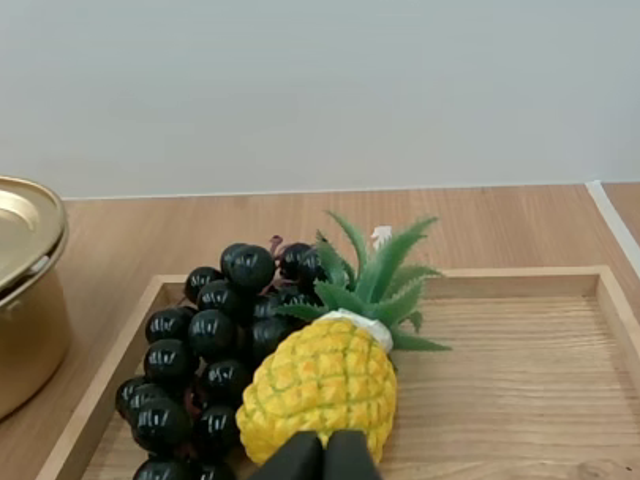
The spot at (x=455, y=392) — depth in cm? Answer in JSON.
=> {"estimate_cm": 28.0}
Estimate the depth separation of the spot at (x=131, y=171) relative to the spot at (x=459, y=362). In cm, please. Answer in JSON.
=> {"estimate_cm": 21.0}
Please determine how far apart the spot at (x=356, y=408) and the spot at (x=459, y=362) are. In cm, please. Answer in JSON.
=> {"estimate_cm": 10.1}
